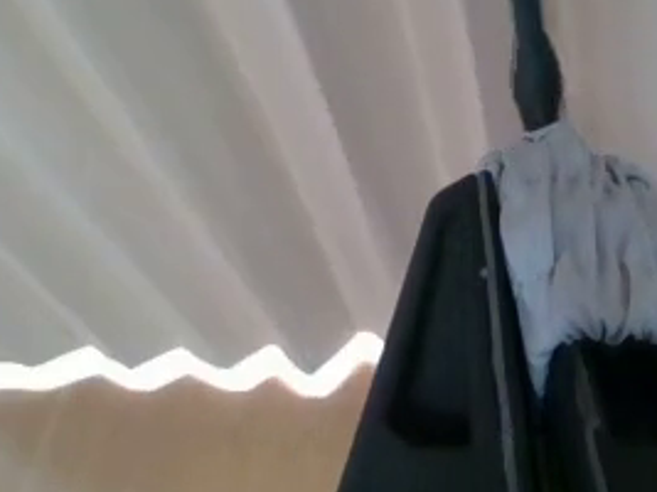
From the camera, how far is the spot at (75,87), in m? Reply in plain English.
Roughly 0.9 meters from the viewpoint.
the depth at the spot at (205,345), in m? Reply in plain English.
It's 1.3 meters away.
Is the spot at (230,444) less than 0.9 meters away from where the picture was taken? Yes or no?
No
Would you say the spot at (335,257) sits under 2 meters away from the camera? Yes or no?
Yes
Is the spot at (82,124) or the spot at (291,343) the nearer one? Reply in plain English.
The spot at (82,124) is nearer.
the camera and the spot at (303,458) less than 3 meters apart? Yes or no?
Yes
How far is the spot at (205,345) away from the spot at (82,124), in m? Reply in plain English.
Roughly 0.5 meters.
